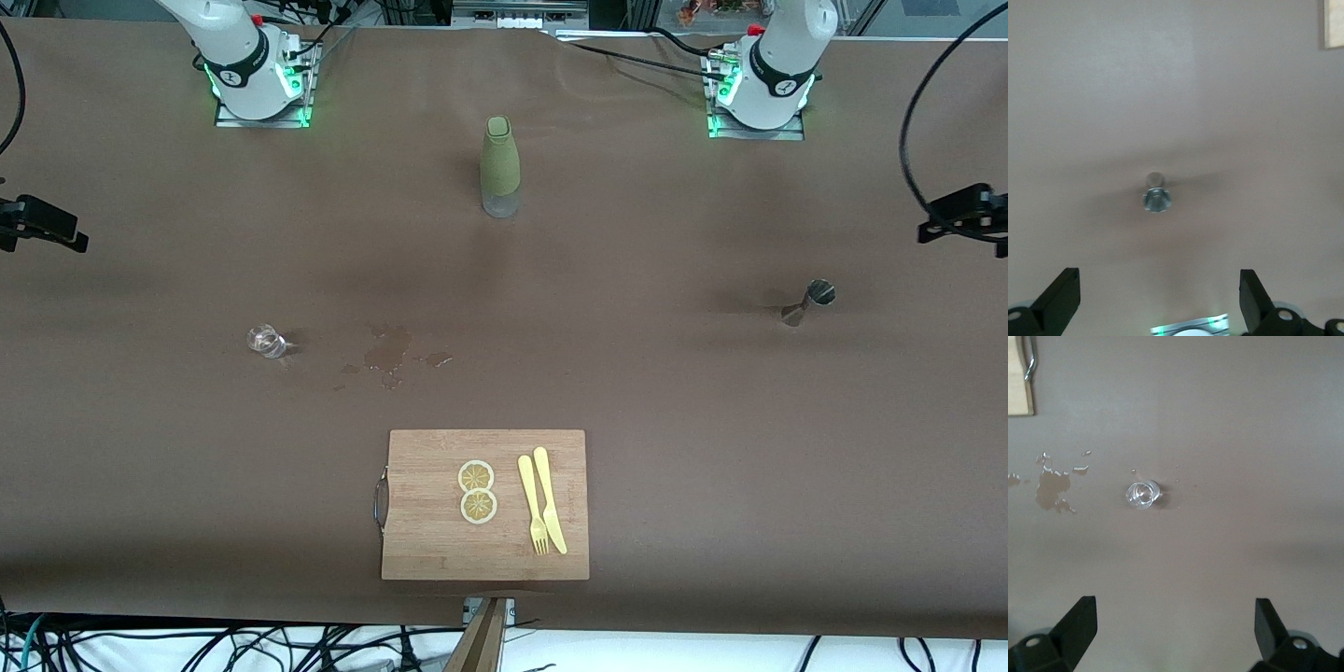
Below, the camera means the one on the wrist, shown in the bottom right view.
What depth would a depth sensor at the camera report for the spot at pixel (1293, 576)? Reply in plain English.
The distance between the camera and the spot at pixel (1293, 576) comes out to 53.5 centimeters.
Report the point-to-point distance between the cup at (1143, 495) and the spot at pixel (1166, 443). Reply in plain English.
The Euclidean distance from the cup at (1143, 495) to the spot at pixel (1166, 443) measures 11.2 centimeters.
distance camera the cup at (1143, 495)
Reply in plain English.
The distance from the camera to the cup at (1143, 495) is 54.9 centimeters.
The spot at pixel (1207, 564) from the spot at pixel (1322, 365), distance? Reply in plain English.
As the crow flies, the spot at pixel (1207, 564) to the spot at pixel (1322, 365) is 42.5 centimeters.
